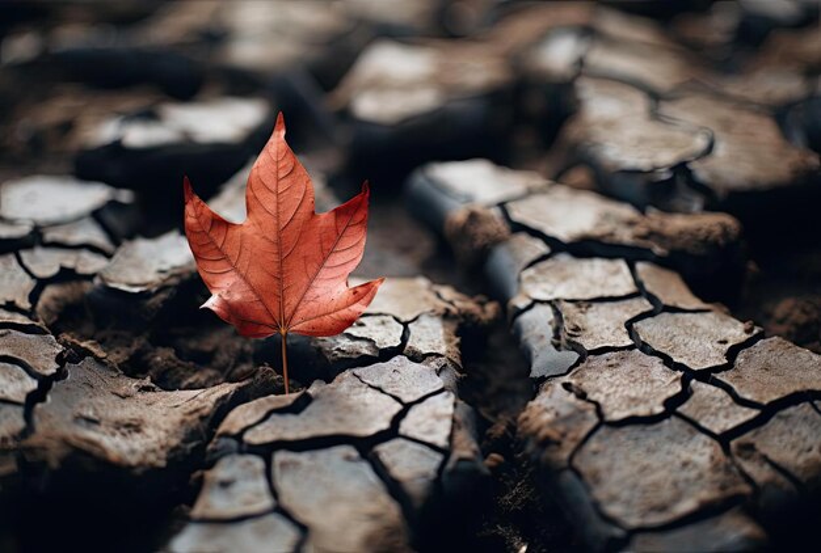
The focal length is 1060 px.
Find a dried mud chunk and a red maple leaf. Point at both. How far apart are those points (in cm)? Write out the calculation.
Dried mud chunk: pixel (123, 419), depth ≈ 40.9 cm
Red maple leaf: pixel (281, 253), depth ≈ 41.2 cm
Difference across the image ≈ 8.8 cm
Depth difference = 41.2 − 40.9 = 0.3 cm
Total distance = √(difference across the image² + depth difference²) = √(8.8² + 0.3²) = 8.8 cm
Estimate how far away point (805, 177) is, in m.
0.545
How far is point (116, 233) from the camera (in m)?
0.532
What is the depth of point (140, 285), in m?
0.487
